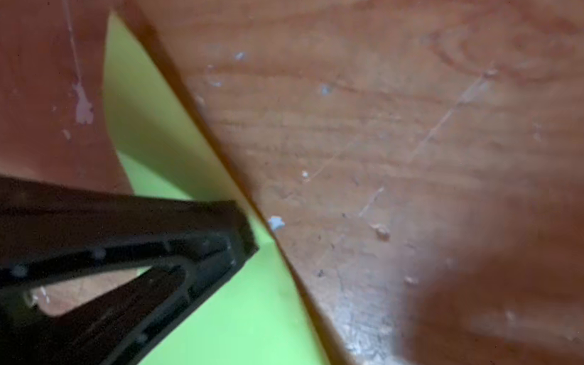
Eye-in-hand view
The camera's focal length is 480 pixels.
How far away from the viewer does the surface at [499, 27] sit? Roughly is fine. Spell it out.

Eighty-six millimetres.

I want to know how far the surface at [563, 67] is from the camera. Roughly is fine. Spell it out.

Eighty-one millimetres.

What's the depth to the surface at [111, 75]? Roughly is fine. Spell it out.

One hundred fifty millimetres.

What's the range from the camera to the surface at [188, 57]? Roughly is fine. Spell it out.

One hundred thirty-two millimetres.

i need the depth for the surface at [109, 59]
Roughly is fine. Spell it out.

One hundred fifty millimetres.

Estimate the distance between the camera and the surface at [533, 170]. Roughly is fine. Spell it out.

Eighty-six millimetres.

Is the surface at [514, 92] less than 120 millimetres away from where the picture was taken? (Y/N)

Y.

